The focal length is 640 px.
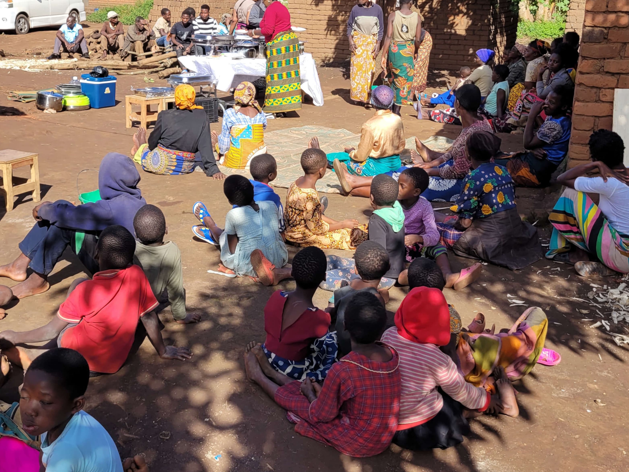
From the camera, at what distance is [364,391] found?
3.00 metres

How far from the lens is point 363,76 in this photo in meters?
11.7

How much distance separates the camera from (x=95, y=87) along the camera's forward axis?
10646 mm

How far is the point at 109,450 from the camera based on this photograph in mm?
2542

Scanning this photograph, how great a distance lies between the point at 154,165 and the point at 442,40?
9.44m

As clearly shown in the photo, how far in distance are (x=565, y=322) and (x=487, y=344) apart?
125 cm

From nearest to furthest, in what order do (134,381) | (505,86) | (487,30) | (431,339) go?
(431,339) → (134,381) → (505,86) → (487,30)

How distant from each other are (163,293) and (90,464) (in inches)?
90.9

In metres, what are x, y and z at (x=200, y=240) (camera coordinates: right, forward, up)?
(-1.02, 5.72, -0.04)

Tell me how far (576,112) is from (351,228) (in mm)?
2417

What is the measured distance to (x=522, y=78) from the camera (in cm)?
1117

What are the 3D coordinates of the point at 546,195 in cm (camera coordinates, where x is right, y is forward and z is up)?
(254, 703, 44)

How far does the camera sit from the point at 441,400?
10.7ft

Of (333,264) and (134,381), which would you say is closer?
(134,381)

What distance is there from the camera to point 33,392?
7.76 feet

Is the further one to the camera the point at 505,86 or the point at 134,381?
the point at 505,86

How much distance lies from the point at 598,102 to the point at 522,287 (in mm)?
2108

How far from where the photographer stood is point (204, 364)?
12.9 ft

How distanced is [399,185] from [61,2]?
19.5m

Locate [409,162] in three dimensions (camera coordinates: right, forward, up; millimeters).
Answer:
(1208, 8127, 927)

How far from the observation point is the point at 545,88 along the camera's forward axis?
27.9 ft

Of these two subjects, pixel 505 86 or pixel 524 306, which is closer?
pixel 524 306

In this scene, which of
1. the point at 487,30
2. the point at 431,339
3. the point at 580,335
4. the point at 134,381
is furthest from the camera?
the point at 487,30
